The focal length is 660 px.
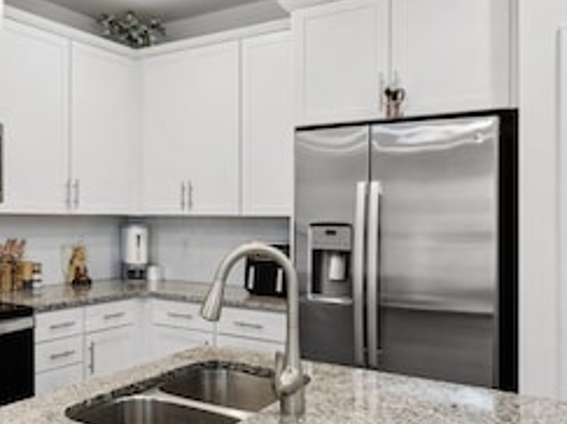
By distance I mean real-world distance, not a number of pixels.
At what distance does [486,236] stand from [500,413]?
140cm

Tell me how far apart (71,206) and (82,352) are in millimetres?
865

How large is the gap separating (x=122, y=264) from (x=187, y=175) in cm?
84

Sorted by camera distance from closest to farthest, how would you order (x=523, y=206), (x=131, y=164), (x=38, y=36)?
(x=523, y=206), (x=38, y=36), (x=131, y=164)

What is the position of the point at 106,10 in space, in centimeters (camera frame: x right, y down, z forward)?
(-118, -133, 421)

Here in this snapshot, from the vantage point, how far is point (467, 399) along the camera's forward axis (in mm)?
1677

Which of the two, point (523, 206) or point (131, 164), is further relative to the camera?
point (131, 164)

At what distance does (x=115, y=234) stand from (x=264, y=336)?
1.54 m

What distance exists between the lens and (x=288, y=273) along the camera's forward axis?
1.52 metres

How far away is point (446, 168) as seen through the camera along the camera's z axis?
2987mm

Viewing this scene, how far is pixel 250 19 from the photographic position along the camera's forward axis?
14.2 ft

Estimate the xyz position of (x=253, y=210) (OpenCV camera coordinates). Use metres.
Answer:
(-0.20, -0.01, 3.81)

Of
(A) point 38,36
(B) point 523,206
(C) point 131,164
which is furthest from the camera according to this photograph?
(C) point 131,164

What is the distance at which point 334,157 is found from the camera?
10.7 feet

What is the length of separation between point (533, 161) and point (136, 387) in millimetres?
1889

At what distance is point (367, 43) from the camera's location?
3.36 meters

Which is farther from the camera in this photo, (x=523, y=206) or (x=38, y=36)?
(x=38, y=36)

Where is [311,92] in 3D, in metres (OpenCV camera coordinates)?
(0.11, -0.61, 3.48)

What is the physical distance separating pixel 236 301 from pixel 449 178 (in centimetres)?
123

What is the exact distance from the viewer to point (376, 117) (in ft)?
10.9

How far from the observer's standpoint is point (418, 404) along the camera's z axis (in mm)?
1606

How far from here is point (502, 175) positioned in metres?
2.94
